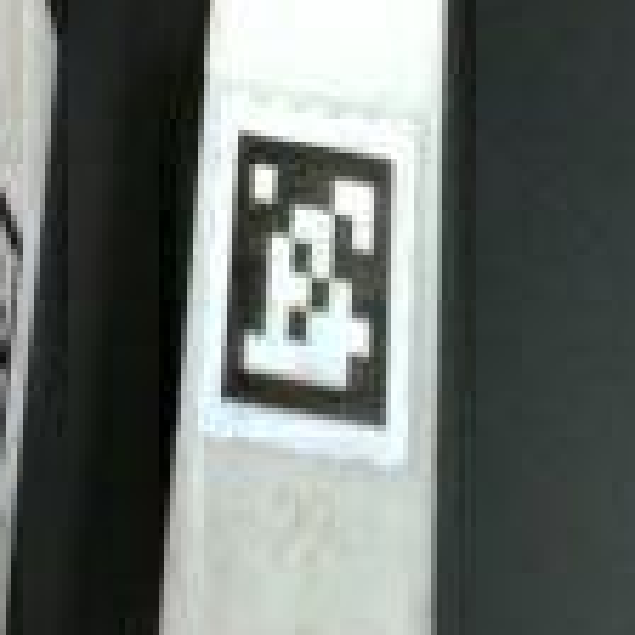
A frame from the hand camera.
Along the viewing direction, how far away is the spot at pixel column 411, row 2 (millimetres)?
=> Estimated at 116 millimetres.
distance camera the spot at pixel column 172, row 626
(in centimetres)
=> The spot at pixel column 172, row 626 sits about 9.7 centimetres away.
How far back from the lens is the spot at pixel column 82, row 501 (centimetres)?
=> 13.2 centimetres from the camera.
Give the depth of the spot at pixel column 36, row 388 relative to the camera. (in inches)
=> 5.3 inches.
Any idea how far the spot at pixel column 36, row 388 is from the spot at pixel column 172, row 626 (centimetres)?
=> Around 4.8 centimetres.
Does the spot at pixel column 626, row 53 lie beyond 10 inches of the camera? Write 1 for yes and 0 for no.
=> 0
